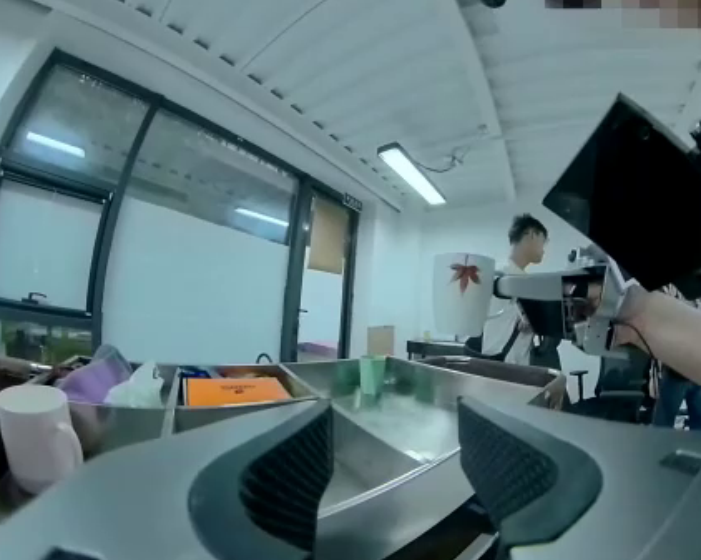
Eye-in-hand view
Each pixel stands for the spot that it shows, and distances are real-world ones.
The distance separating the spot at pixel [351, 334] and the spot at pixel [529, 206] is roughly 2.97m.
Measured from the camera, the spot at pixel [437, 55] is 1.33m away.
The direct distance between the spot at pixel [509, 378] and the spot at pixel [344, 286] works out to 2.66m.
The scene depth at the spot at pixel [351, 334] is 3.29m.
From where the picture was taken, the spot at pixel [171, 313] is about 1.82m away.
